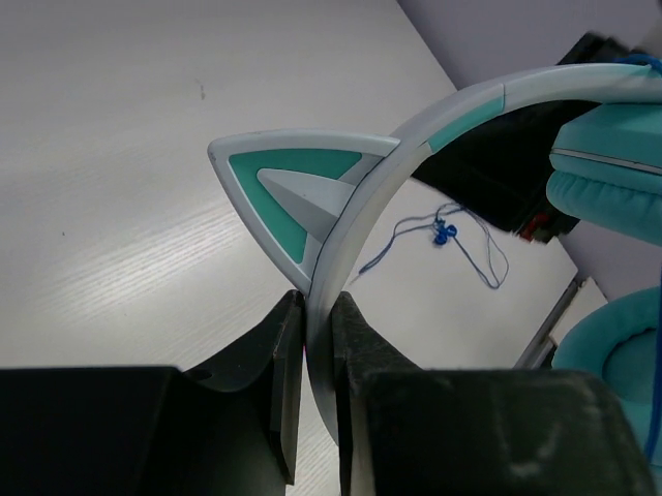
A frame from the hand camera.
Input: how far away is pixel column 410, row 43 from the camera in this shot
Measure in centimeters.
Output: About 69.6 cm.
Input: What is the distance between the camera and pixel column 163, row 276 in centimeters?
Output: Pixel column 163, row 276 sits about 37.3 cm away.
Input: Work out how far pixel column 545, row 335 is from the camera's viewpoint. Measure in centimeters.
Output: Approximately 61.6 cm.
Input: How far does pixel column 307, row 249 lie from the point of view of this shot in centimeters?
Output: Depth: 11.9 cm.
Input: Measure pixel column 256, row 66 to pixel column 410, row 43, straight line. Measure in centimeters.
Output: Around 32.2 cm, point to point.
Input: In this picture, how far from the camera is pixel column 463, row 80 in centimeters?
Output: Roughly 72.2 cm from the viewpoint.
